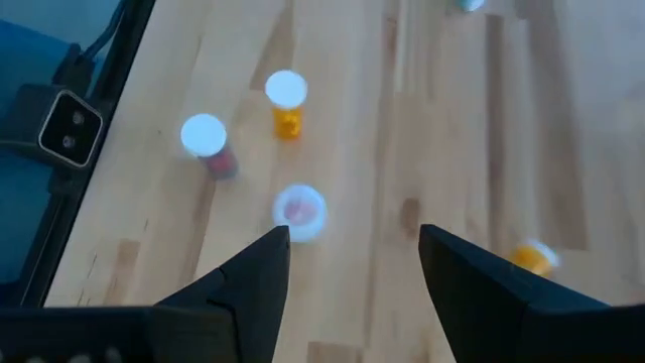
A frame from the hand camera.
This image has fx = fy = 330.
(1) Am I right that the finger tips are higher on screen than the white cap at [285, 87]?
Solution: No.
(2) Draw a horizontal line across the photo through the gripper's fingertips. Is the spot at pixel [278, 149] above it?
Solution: Yes.
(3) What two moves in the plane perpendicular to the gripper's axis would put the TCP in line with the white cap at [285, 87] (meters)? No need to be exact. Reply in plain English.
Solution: Move 0.04 m left and 0.04 m up.
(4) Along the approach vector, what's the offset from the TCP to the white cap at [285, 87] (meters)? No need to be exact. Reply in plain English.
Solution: I'd say 0.13 m.
